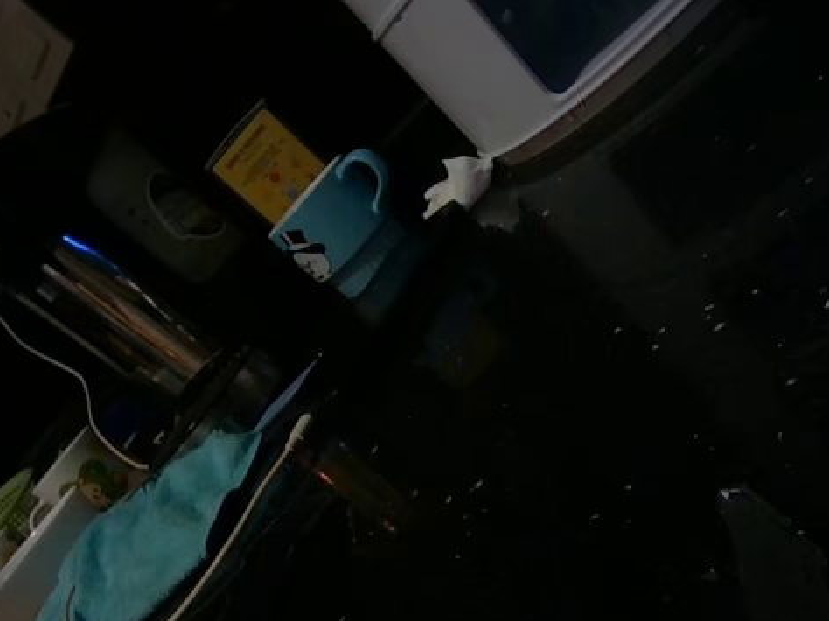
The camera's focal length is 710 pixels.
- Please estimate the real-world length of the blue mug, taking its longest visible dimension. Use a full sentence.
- The longest visible dimension of the blue mug is 10.3 cm.
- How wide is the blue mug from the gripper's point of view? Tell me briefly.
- Measured across, the blue mug comes to 5.7 cm.
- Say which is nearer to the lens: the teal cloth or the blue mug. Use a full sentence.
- In the comparison between the teal cloth and the blue mug, the closer to the camera is the teal cloth.
